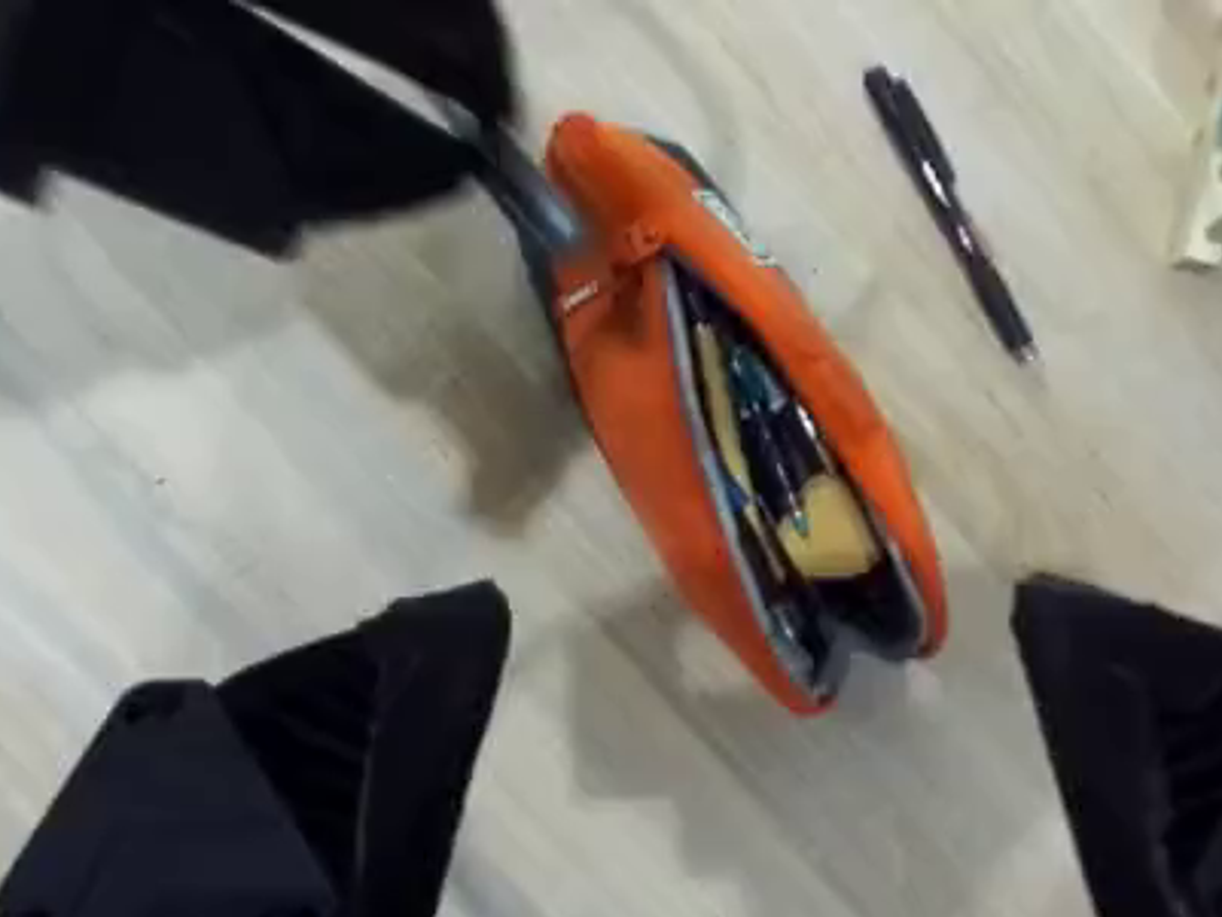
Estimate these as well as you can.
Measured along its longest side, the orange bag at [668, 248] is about 218 mm.
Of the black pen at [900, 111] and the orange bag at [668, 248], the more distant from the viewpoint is the black pen.
